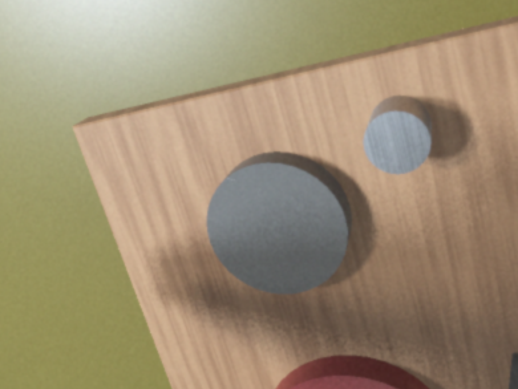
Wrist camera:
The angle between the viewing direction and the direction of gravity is 28°.
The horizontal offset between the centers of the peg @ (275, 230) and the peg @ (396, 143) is 4 centimeters.
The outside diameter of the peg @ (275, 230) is 3 centimeters.
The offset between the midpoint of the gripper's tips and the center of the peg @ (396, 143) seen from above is 5 centimeters.
